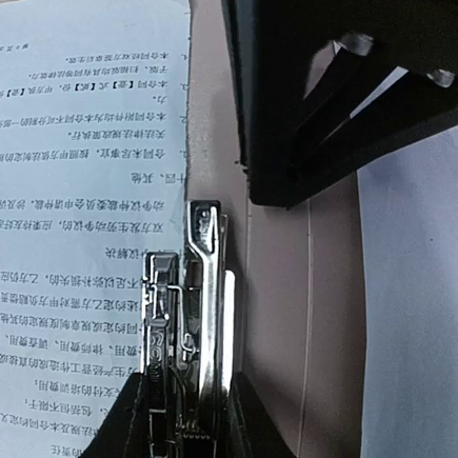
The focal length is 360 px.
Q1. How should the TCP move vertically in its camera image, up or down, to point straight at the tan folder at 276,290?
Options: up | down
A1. up

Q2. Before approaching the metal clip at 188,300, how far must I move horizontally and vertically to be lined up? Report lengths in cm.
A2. right by 0.0 cm, up by 1.8 cm

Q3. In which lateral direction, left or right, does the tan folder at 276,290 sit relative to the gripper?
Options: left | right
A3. right

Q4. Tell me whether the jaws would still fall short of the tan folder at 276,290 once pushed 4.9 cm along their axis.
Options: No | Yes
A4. No

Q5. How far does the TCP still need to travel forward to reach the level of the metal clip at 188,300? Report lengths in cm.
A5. 1.9 cm

